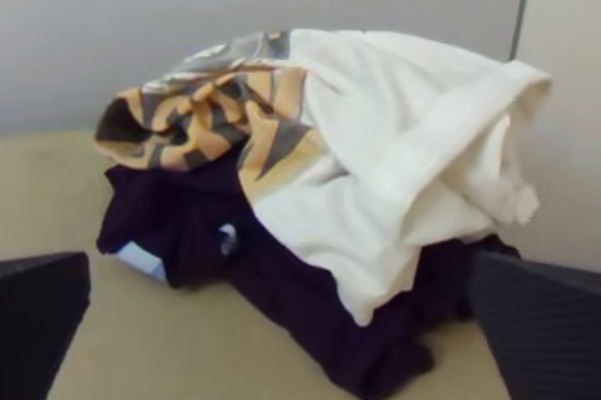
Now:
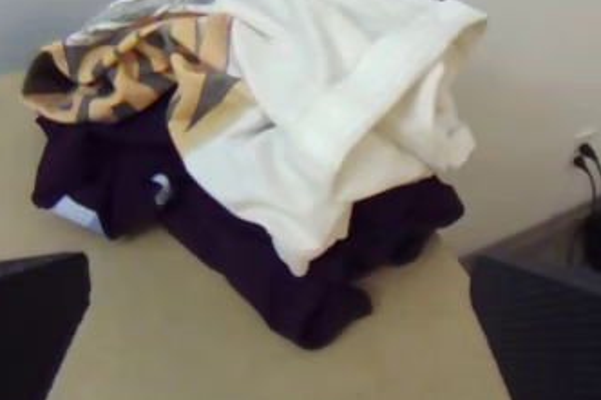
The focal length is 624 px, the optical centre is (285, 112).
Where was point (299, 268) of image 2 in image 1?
[363, 318]
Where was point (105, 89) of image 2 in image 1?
[178, 138]
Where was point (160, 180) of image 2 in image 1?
[227, 229]
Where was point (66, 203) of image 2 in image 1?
[131, 249]
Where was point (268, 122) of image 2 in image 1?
[340, 169]
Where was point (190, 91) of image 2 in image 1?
[264, 138]
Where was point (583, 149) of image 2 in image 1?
out of view
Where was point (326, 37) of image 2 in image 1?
[397, 89]
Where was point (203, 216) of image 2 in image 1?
[269, 268]
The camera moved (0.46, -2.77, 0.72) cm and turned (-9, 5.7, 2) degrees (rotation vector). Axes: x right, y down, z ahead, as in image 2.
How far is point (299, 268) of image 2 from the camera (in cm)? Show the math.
Match in image 1: (363, 318)
Lens distortion: too large to triangulate
Estimated depth: about 34.2 cm
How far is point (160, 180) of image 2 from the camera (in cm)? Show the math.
Match in image 1: (227, 229)
Lens distortion: small
With the camera's turn undone = (227, 229) rotated by (9, -5.7, -2) degrees = (167, 134)
Shift in y = 134 - 180 = -46 px
Pixels from centre = 134 - 112 = 22 px
Depth = (focal length * move down - pixels from centre * move ahead) / shift = (624 * (-2.77) - 22 * 0.72) / (-46) = (-1728.48 - 15.84) / (-46) = -1744.32 / (-46) = 37.9 cm
